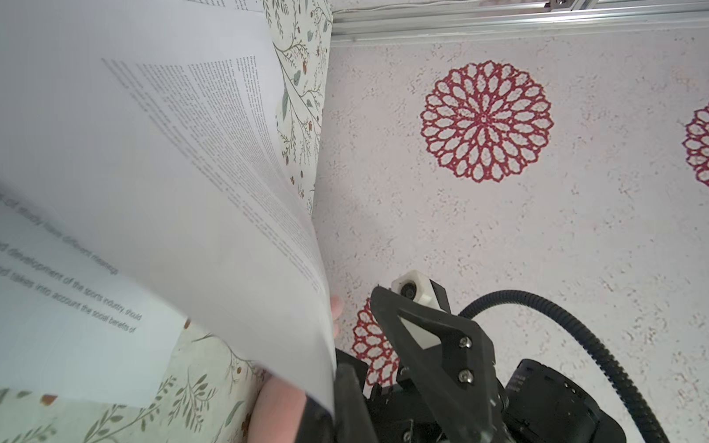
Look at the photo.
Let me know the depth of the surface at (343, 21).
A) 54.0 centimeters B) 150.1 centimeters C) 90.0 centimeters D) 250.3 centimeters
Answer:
A
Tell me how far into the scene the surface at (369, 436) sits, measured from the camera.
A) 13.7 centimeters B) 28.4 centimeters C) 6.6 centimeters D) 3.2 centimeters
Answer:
C
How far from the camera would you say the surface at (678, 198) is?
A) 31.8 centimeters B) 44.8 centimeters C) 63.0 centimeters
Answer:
B
